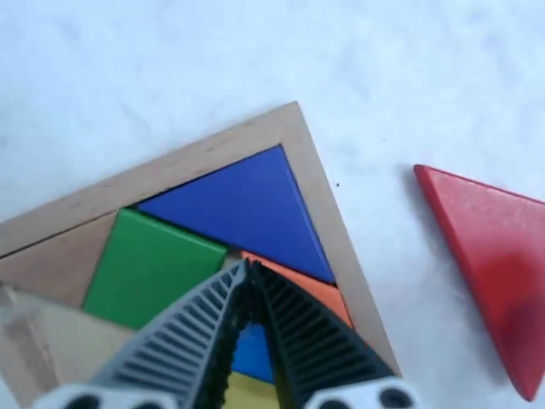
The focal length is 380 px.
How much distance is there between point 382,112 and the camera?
0.126 metres

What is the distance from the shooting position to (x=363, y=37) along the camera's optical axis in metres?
0.122

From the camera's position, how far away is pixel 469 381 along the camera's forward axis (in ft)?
0.469

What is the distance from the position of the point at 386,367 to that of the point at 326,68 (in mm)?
88

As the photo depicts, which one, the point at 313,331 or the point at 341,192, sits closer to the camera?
the point at 313,331

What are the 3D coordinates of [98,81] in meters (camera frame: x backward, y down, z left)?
(-0.120, -0.039, 0.054)

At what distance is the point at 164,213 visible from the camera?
11.8cm

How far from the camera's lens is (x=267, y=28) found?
120mm

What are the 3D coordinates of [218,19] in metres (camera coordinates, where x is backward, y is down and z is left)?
(-0.119, -0.057, 0.017)

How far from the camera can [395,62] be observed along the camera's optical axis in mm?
124

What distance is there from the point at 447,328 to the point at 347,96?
0.294 feet

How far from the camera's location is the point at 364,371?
0.271 ft

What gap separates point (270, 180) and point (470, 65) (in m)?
0.075

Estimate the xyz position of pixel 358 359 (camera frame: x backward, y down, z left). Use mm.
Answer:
(-86, 34, -19)

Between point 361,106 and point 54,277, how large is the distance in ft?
0.363

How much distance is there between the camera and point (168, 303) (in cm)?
12.1

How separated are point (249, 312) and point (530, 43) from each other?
4.92 inches

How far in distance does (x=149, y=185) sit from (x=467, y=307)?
4.62 inches

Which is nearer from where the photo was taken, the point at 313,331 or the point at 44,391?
the point at 313,331

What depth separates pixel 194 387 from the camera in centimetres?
7.8

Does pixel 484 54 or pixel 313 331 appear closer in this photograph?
pixel 313 331
